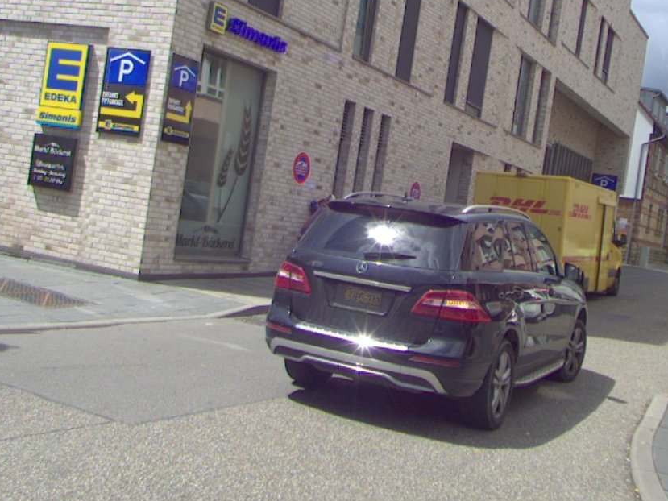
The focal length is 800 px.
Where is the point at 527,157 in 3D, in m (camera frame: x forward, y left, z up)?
(25.61, -6.28, 2.91)

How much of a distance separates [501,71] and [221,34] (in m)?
12.4

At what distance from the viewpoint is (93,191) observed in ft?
39.7

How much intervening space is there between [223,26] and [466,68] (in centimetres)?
993

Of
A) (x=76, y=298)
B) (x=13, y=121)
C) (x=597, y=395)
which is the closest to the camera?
(x=597, y=395)

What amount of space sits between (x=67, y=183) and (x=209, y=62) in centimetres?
304

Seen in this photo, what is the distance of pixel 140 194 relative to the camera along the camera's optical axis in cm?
1177

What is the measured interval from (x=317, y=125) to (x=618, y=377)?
7.64 m

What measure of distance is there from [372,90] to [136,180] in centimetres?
651

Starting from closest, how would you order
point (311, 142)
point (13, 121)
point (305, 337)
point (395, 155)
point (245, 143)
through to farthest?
point (305, 337), point (13, 121), point (245, 143), point (311, 142), point (395, 155)

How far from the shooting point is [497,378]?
20.6ft

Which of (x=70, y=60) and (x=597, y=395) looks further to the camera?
(x=70, y=60)

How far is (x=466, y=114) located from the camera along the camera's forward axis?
20.9 m

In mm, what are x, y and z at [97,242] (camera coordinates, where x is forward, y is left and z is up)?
(12055, 3553, 119)

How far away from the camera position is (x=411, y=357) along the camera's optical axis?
18.7 feet

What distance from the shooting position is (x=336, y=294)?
611 centimetres

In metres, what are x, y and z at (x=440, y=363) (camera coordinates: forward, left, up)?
(5.62, -0.75, -0.77)

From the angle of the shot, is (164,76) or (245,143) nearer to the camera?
(164,76)

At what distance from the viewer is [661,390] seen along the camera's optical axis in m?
9.11

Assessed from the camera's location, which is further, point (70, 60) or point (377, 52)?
point (377, 52)

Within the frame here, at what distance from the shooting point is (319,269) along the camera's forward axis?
613 centimetres

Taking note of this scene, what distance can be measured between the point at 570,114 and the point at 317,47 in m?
22.7

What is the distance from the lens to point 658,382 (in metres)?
9.70
